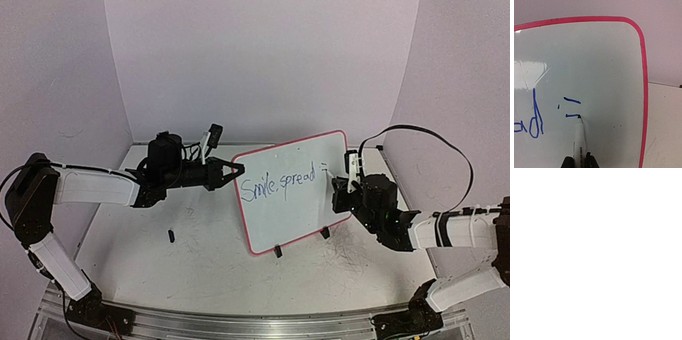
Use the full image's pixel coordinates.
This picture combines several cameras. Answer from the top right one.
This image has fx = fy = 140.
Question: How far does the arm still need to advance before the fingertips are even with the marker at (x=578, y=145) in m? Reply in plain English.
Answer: To be level with the marker at (x=578, y=145), the gripper must still advance 0.012m.

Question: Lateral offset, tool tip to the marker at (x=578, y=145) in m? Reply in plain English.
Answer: The lateral offset of the marker at (x=578, y=145) from the gripper fingertips is 0.002m left.

